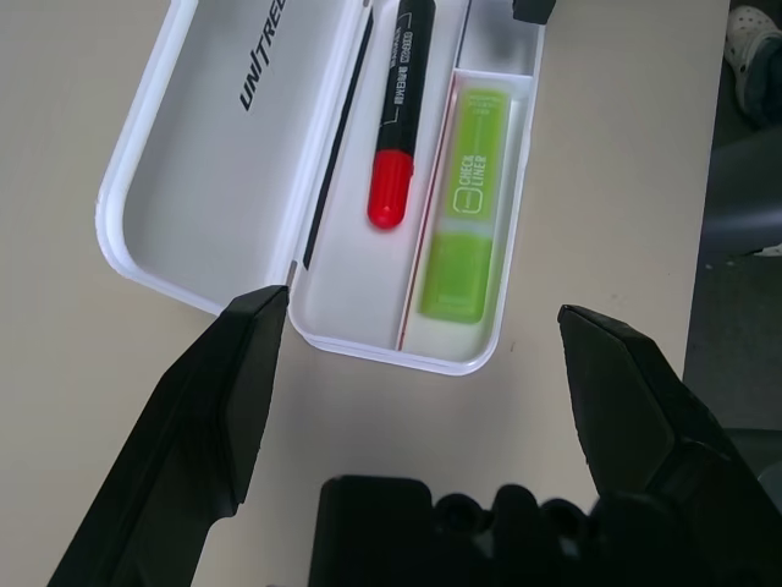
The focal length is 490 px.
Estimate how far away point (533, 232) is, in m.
0.210
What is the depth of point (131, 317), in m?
0.220
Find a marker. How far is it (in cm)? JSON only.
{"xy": [392, 171], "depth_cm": 21.3}
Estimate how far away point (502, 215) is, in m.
0.212
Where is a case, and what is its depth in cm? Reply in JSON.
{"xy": [235, 190], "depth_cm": 17.4}
